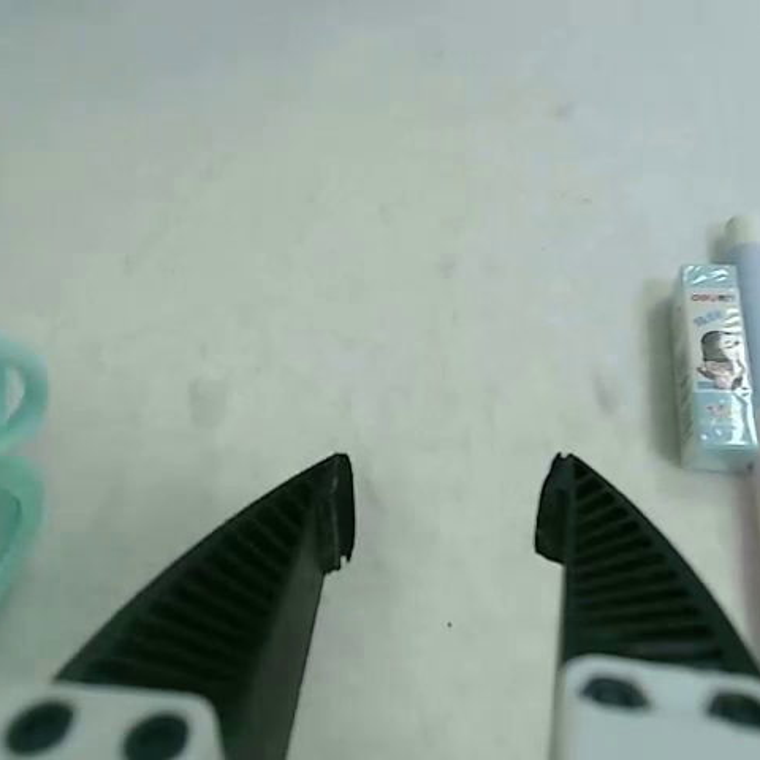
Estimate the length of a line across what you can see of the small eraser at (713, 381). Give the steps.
True span ≈ 6.1 cm
Edge pixels: (704, 265), (721, 470)
Span in the image = √((721 - 704)² + (470 - 265)²) = 206 px
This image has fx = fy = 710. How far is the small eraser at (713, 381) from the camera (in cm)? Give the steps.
Distance from the camera = focal length × true span / span in the image = 710 × 6.1 / 206 = 21.0 cm
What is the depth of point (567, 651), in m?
0.086
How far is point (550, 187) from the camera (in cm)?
26.3
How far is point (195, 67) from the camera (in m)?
0.316
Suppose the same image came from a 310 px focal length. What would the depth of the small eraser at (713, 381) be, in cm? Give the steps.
Distance from the camera = focal length × true span / span in the image = 310 × 6.1 / 206 = 9.2 cm
